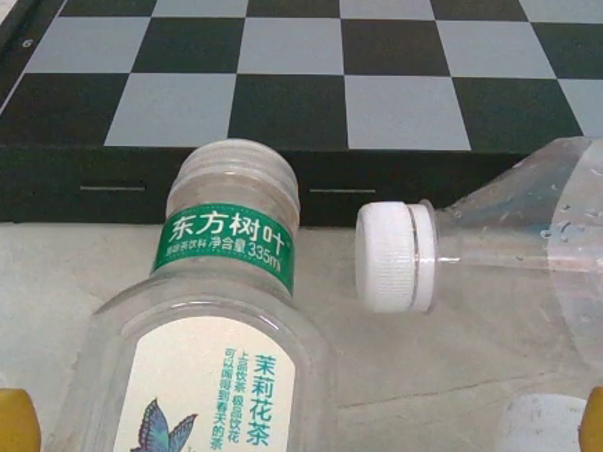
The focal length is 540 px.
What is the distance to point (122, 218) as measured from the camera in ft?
0.65

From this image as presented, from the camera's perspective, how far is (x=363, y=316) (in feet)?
0.59

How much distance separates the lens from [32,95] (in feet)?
0.62

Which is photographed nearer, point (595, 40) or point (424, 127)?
point (424, 127)

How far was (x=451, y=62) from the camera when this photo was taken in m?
0.20

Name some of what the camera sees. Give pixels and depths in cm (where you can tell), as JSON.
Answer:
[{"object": "chessboard", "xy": [352, 21], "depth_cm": 22.3}, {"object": "Wahaha bottle", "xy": [589, 248], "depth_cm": 12.5}, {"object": "jasmine-tea bottle", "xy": [215, 394]}]

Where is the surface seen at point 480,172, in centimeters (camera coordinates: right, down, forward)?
(5.9, -1.8, 17.8)

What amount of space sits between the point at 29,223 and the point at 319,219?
4.27 inches

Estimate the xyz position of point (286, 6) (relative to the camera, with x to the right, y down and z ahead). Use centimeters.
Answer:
(-0.6, -9.4, 23.0)

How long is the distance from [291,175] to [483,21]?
0.398 ft

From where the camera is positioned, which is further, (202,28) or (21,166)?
(202,28)

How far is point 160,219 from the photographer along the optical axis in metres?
0.20

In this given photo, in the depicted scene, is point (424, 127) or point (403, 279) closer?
point (403, 279)

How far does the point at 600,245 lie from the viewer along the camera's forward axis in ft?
0.41

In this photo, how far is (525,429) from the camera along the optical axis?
0.15 metres

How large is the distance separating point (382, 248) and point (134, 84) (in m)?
0.11

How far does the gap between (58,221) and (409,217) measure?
5.11 inches

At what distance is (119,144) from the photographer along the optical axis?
0.17m
